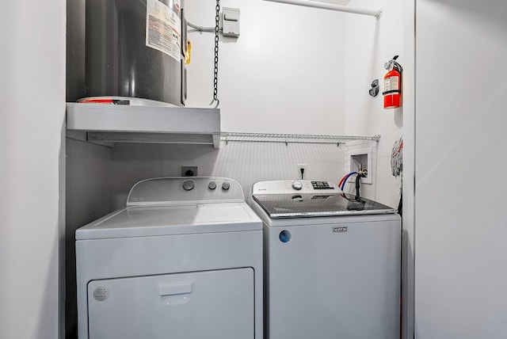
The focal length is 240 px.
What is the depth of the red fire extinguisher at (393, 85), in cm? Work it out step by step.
Endpoints: (394, 56), (392, 108)
True size ≈ 31.7 cm
Apparent size = √((394 − 392)² + (108 − 56)²) = 52 px
Depth = focal length × true size / apparent size = 240 × 31.7 / 52 = 146.3 cm
